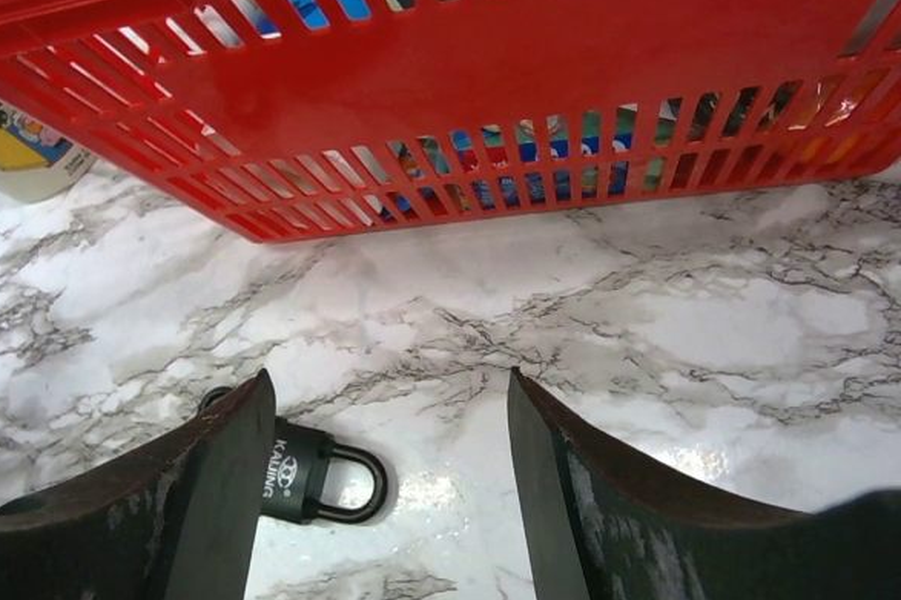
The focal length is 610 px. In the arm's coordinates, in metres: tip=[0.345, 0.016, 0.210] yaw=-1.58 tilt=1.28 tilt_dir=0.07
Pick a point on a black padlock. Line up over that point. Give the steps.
Black padlock: at (303, 454)
Going straight down, the gripper lands at: (505, 484)
Gap right in the picture ≈ -0.107 m
Gap up in the picture ≈ 0.017 m
Picture right, in the arm's axes = (cos(yaw), sin(yaw)) = (cos(-1.58), sin(-1.58)) = (-0.009, -1.000)
Picture up, in the arm's axes = (-sin(yaw), cos(yaw)) = (1.000, -0.009)
Move = gap right · picture right + gap up · picture up = -0.107 · (-0.009, -1.000) + 0.017 · (1.000, -0.009) = (0.018, 0.107) m
Goal = tip + move = (0.345, 0.016) + (0.018, 0.107) = (0.363, 0.123) m
Distance to move = √(0.018² + 0.107²) = 0.109 m
Lined up to begin with (within 0.02 m)? 0.109 ≥ 0.02, so no
